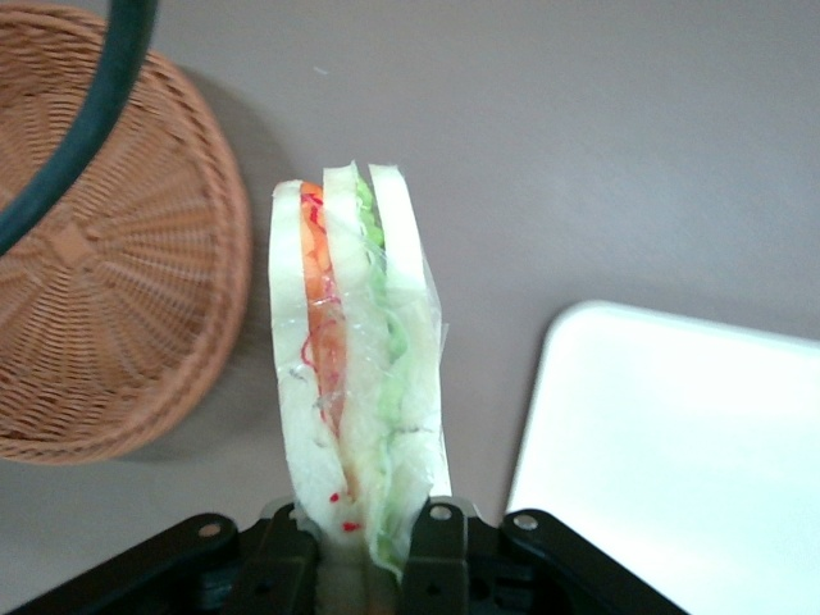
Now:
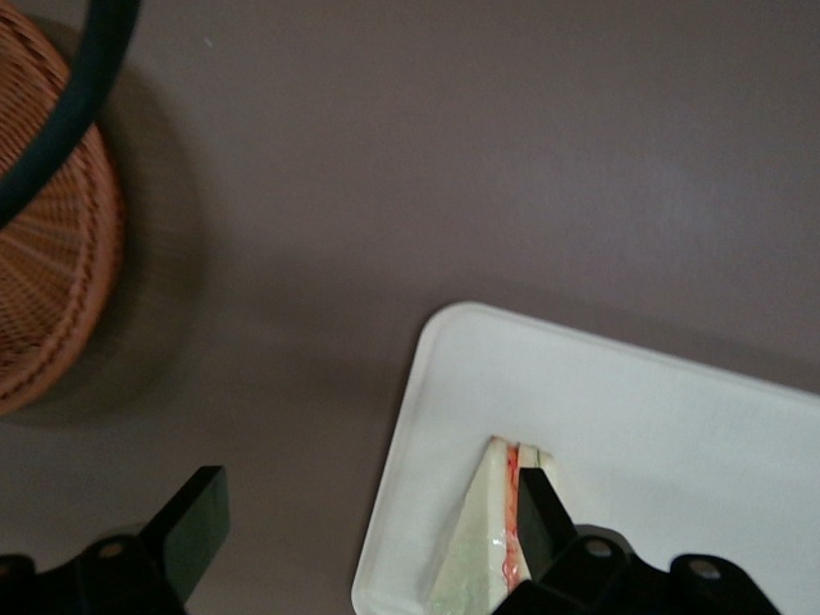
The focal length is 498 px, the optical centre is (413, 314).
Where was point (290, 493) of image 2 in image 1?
hidden
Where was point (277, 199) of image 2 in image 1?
hidden
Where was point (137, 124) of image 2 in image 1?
[252, 154]
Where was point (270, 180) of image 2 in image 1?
hidden
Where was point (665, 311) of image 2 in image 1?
[790, 297]
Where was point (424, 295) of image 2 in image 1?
[546, 299]
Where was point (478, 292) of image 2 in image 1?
[600, 292]
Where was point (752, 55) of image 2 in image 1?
out of view
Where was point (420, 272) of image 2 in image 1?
[541, 276]
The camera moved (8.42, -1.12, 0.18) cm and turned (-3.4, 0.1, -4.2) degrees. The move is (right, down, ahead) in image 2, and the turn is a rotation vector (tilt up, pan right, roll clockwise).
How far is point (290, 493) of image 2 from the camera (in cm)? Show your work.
In image 1: hidden, so can't triangulate
Depth by eye: about 37.6 cm
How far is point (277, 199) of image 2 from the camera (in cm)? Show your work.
In image 1: hidden, so can't triangulate
Depth by eye: about 33.8 cm
